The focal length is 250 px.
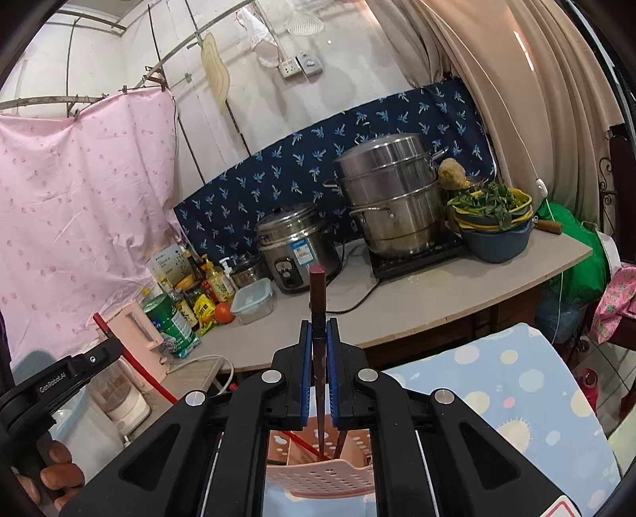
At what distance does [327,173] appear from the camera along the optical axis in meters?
0.921

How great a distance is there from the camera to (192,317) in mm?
861

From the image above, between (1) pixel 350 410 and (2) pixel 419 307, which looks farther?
(2) pixel 419 307

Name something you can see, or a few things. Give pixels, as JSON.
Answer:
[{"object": "dark brown chopstick", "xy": [318, 294]}]

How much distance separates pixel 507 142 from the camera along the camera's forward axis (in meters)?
0.623

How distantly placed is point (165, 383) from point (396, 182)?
83.1cm

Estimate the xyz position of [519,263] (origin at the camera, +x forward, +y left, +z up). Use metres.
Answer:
(0.467, -0.499, 0.010)

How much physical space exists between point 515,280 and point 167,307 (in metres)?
0.977

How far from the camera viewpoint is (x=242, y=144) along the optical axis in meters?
1.006

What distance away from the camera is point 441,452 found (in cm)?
4.7

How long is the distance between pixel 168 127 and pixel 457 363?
1.443 metres

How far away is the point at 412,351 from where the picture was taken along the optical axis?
1.817 feet

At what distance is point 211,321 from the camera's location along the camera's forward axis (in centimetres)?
84.1

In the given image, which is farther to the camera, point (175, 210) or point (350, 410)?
point (175, 210)

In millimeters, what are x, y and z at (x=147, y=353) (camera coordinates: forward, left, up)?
(554, 500, -250)

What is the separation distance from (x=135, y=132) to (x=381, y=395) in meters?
1.277

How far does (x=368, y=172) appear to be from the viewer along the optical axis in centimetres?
57.4

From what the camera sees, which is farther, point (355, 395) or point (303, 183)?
point (303, 183)
